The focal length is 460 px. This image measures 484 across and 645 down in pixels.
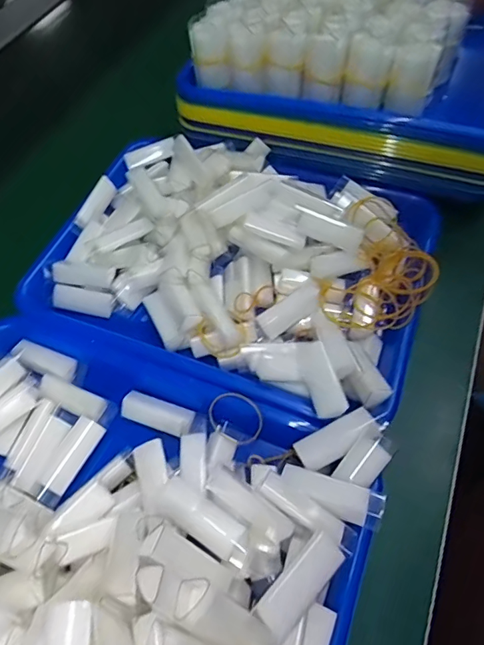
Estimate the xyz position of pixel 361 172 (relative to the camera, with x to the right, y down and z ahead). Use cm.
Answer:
(11.6, -14.7, 45.4)

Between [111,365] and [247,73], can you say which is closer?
[111,365]

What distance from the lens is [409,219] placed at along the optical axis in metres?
0.453

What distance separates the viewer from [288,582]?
10.10 inches

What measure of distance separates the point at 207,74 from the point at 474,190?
0.273 meters

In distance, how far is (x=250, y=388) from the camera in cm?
34.2

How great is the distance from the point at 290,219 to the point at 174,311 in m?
0.131

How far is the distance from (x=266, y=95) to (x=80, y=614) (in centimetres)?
42.1

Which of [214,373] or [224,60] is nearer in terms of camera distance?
[214,373]

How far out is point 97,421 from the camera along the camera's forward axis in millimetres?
352

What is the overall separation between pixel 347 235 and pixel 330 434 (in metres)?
0.171

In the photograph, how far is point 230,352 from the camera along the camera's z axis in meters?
0.364

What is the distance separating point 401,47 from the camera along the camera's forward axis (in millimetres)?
390

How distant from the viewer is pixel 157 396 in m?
0.360

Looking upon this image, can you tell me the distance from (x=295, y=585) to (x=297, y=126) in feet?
1.241

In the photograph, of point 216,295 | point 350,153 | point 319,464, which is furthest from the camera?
point 350,153

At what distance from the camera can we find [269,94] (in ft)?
1.385

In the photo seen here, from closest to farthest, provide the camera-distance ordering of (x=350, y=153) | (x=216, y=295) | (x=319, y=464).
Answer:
(x=319, y=464), (x=216, y=295), (x=350, y=153)

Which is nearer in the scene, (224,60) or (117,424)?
(117,424)

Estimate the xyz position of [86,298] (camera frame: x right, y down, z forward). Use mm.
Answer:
(-140, -22, 405)

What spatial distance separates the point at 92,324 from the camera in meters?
0.387

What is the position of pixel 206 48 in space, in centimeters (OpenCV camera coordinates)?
(-3.3, -25.2, 41.7)
